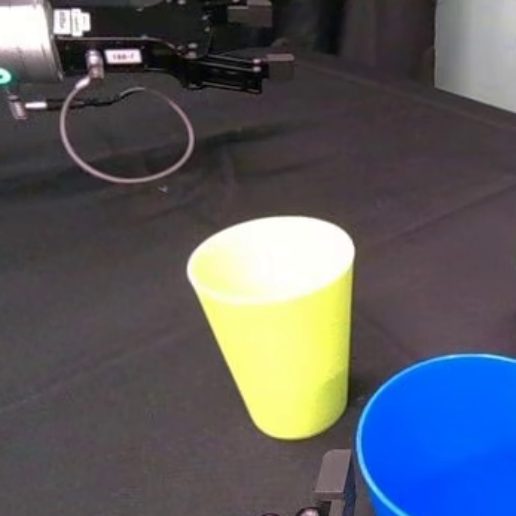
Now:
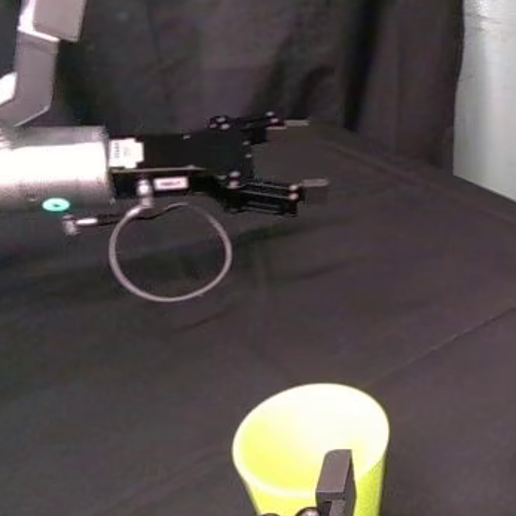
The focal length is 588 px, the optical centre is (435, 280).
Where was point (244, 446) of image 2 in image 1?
[197, 268]
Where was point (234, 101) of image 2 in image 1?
hidden
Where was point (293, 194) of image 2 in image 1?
[256, 67]
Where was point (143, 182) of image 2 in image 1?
[92, 52]
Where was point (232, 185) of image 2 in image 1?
[190, 55]
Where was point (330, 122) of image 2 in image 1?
[304, 44]
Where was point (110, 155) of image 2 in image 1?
[55, 24]
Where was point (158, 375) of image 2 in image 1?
[120, 258]
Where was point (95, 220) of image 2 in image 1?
[45, 104]
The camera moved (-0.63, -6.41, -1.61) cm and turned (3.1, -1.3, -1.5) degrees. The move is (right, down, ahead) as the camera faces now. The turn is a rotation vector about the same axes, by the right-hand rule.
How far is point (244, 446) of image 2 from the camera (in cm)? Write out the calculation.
Same point in image 1: (197, 268)
Lens distortion: small
Corrected for the turn = (197, 268) rotated by (-3.1, 1.3, 1.5) degrees = (212, 294)
Shift in y = 294 − 446 = -152 px
Pixels from centre = 294 − 280 = 14 px
Depth = (focal length × move down − pixels from centre × move ahead) ÷ shift = (588 × (-6.41) − 14 × (-1.61)) ÷ (-152) = (-3769.08 − (-22.54)) ÷ (-152) = -3746.54 ÷ (-152) = 24.6 cm
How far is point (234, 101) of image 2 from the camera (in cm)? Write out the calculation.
Same point in image 1: hidden, so can't triangulate
Depth ≈ 85.2 cm
